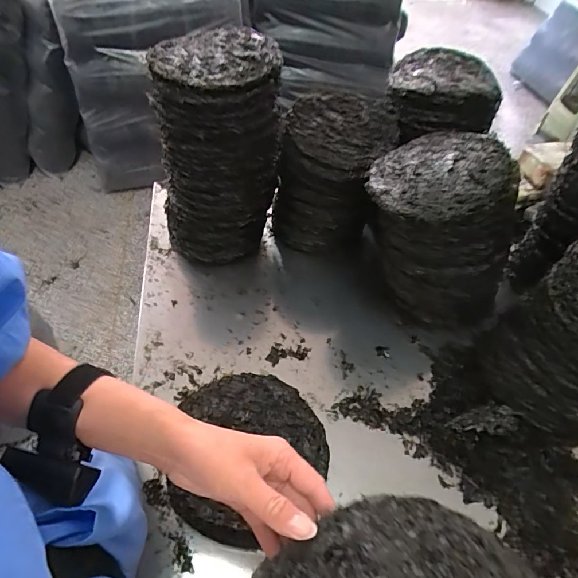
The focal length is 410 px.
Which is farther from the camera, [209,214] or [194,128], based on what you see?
[209,214]

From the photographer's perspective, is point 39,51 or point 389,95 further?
point 39,51

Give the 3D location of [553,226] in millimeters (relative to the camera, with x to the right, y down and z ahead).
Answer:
(452, -106, 694)

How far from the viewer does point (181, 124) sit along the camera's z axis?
63.6cm

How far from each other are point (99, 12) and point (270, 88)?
163.9cm

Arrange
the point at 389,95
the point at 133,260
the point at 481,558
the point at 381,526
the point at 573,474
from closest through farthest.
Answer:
the point at 481,558
the point at 381,526
the point at 573,474
the point at 389,95
the point at 133,260

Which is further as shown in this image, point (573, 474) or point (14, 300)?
point (573, 474)

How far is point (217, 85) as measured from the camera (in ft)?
1.906

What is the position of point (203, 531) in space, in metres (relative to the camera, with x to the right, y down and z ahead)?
(-0.112, 0.318, 0.535)

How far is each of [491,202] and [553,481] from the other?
0.407 m

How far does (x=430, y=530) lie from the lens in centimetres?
27.4

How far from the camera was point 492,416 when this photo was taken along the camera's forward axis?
608mm

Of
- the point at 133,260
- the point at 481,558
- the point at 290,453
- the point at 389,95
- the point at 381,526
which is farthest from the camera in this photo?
the point at 133,260

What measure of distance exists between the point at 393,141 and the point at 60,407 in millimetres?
636

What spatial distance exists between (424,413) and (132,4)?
2.021 meters

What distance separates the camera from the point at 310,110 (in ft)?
2.447

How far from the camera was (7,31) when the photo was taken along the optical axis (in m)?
1.892

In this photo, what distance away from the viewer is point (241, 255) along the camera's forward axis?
85.3 cm

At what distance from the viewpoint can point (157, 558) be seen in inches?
19.87

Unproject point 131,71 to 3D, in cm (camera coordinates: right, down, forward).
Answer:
(-75.4, -104.0, 195.0)

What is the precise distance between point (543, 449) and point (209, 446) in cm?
55.1

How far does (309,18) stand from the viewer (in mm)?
2070

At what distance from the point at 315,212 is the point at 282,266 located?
14.7 cm
